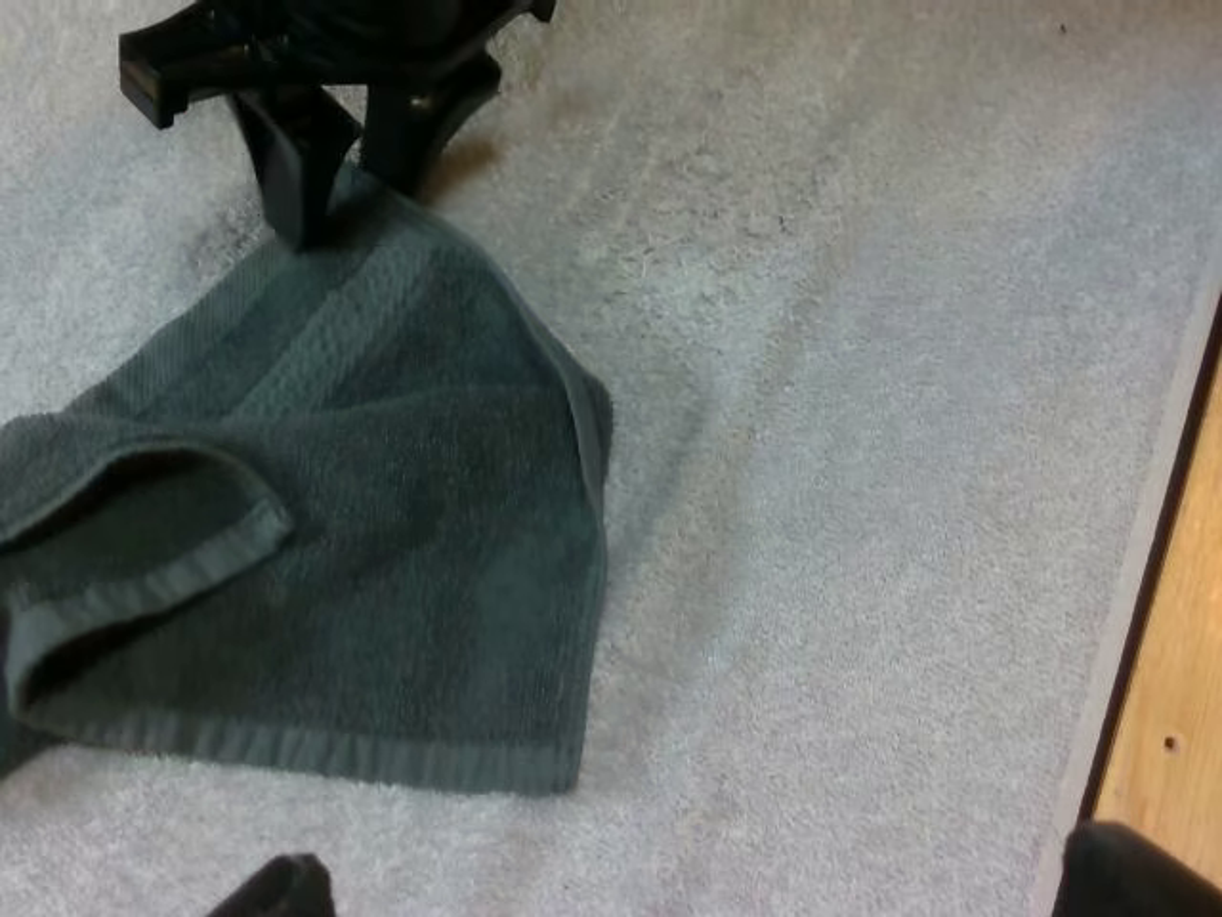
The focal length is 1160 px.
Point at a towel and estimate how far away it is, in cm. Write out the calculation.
Pixel: (384, 518)
Endpoints: (292, 768), (312, 255)
Span in the image = sqrt((312 - 292)^2 + (768 - 255)^2) = 513 px
Real span: about 15.0 cm
Depth = focal length * real span / span in the image = 1160 * 15.0 / 513 = 33.9 cm
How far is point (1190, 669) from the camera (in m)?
0.326
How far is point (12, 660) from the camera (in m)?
0.302
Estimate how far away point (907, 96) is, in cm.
38.7
